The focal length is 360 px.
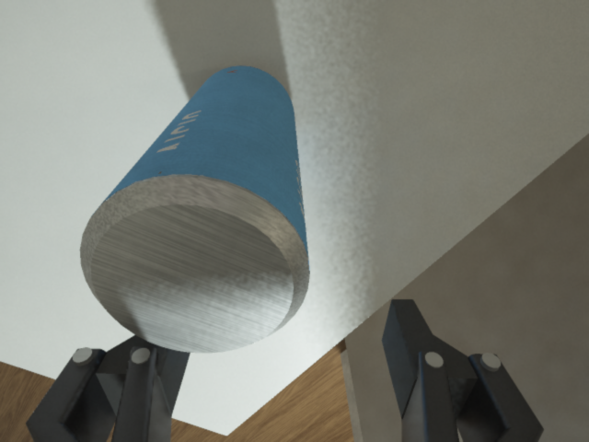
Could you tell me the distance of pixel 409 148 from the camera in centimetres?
20.7

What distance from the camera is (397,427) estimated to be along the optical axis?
0.47 meters

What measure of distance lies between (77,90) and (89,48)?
2.3cm

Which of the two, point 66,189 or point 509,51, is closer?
point 509,51

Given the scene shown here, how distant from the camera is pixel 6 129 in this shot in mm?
194

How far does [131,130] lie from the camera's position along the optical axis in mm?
197

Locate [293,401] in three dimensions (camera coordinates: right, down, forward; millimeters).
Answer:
(-7, 862, 1714)

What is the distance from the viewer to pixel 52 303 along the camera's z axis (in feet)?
0.87

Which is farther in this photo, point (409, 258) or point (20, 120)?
point (409, 258)

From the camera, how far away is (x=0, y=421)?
1.74m

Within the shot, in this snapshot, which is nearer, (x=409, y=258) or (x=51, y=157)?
(x=51, y=157)

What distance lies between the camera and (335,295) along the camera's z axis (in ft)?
0.88

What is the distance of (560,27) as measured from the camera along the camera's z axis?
175mm

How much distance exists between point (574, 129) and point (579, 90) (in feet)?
0.07

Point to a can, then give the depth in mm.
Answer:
(207, 223), 72 mm

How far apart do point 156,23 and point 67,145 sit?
0.283ft

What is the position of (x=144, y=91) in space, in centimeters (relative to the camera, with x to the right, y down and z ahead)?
(-7.8, -6.7, 18.6)

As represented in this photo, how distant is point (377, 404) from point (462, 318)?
6.86 inches
